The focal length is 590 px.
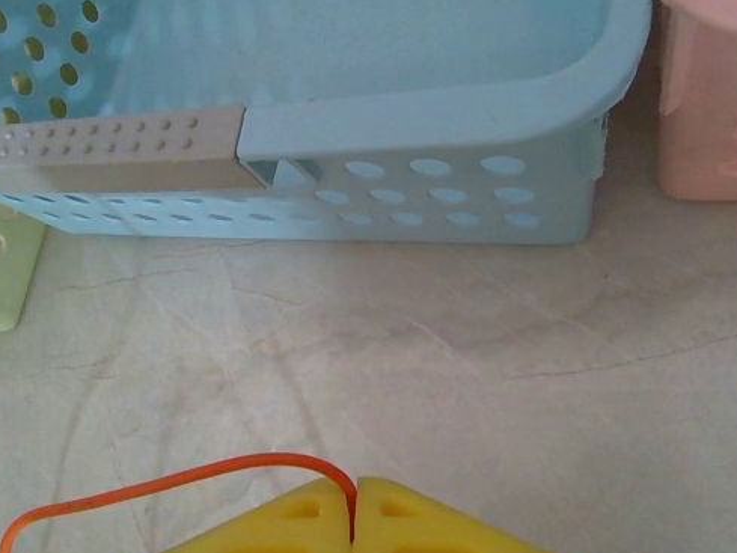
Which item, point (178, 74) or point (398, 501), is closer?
point (398, 501)

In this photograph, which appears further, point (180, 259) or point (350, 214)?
point (180, 259)

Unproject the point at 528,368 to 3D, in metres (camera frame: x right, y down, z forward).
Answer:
(0.042, 0.024, 0.156)

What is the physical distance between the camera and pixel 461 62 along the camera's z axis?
0.627 ft

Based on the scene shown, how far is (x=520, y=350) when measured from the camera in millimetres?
158

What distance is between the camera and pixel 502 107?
0.09m

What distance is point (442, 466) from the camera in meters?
0.16

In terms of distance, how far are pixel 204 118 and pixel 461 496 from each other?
0.362ft

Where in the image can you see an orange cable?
(169, 485)

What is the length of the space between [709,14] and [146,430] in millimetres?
184

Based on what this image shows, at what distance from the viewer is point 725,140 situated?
11.9 cm

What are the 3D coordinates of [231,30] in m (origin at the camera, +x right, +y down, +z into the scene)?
(-0.054, -0.097, 0.233)

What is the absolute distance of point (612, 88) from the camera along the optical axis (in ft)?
0.27

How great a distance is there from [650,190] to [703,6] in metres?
0.09

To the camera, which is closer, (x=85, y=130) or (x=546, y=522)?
(x=85, y=130)

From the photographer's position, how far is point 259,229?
18.2cm

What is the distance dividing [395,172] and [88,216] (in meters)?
0.12

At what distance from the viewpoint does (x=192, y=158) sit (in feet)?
0.35
